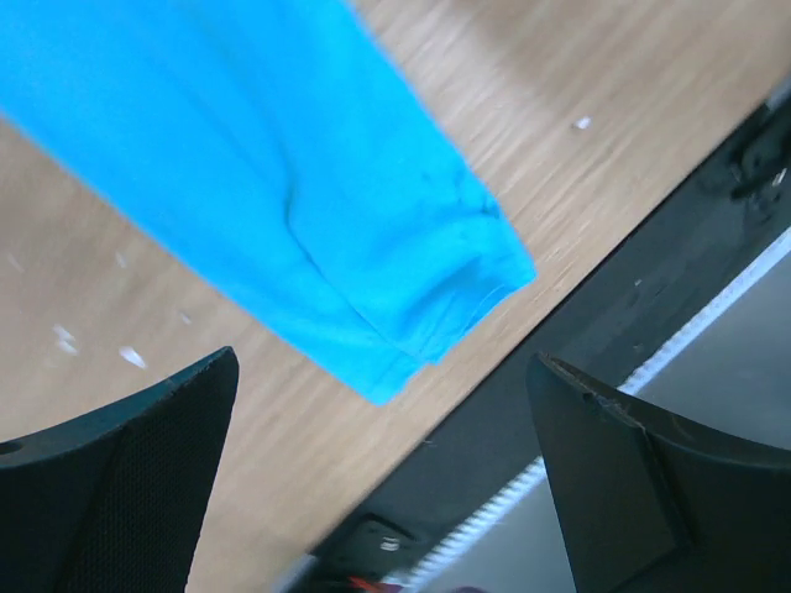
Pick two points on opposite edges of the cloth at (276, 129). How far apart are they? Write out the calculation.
Physical size ≈ 18.1 cm
Edge pixels: (173, 254), (361, 27)
Size in pixels = √((361 - 173)² + (254 - 27)²) = 295 px
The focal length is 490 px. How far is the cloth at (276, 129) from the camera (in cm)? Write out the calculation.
Depth = focal length · physical size / size in pixels = 490 · 18.1 / 295 = 30.1 cm
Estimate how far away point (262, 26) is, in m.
0.269
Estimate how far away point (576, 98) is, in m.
0.323
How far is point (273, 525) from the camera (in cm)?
41.8
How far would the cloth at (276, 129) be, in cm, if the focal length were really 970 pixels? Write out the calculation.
Depth = focal length · physical size / size in pixels = 970 · 18.1 / 295 = 59.5 cm
